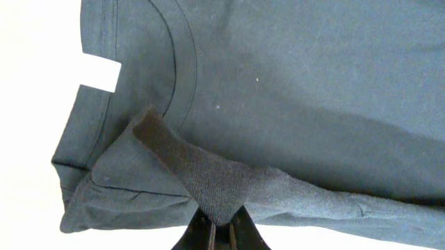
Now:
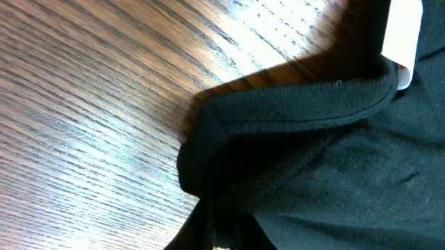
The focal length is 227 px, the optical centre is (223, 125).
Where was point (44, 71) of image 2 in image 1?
out of view
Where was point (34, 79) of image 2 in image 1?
out of view
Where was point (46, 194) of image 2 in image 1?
out of view
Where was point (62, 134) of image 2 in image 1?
out of view
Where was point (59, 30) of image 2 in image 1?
out of view
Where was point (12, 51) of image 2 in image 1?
out of view
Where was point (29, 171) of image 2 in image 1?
out of view
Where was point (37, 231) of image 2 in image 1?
out of view
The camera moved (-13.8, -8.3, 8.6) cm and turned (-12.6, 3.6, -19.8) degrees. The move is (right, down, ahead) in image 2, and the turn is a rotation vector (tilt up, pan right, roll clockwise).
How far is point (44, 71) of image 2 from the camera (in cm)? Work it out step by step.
Same point in image 1: out of view, so can't triangulate
Depth by eye ≈ 8.3 cm
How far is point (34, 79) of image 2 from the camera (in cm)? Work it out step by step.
Same point in image 1: out of view, so can't triangulate
Depth by eye ≈ 8.4 cm
